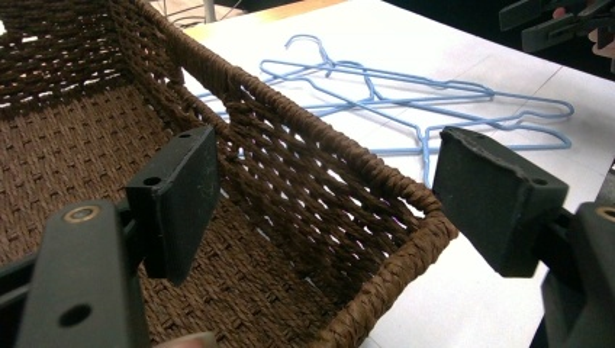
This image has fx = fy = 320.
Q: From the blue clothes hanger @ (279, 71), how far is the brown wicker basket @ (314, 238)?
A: approximately 29.4 centimetres
